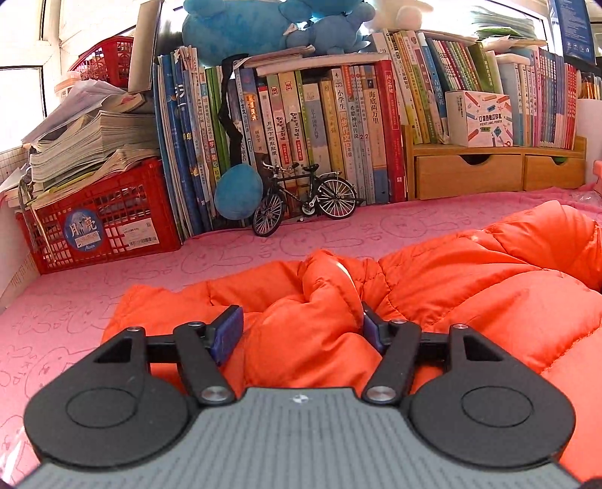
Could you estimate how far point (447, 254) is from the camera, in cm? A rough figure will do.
The depth is 14 cm.
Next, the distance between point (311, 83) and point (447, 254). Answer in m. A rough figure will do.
roughly 0.35 m
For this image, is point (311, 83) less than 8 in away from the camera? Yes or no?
no
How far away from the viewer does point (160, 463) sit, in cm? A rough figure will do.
Somewhere near 3 cm.
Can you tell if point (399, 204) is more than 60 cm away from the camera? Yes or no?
no
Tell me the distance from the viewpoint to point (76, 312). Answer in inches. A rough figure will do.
I'd estimate 10 in.
